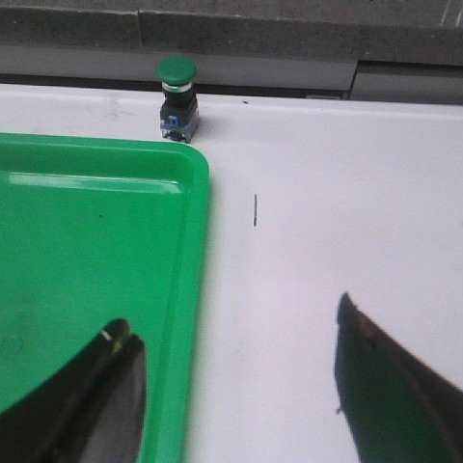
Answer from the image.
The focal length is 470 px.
The green cap is the target. How far do I shift sideways and vertically to align? In cm, please. Digits only. Positive means right and up.
=> -5.3, +4.5
Distance the end effector must still advance to draw even with the green cap? In cm, please. Digits only.
=> 35.9
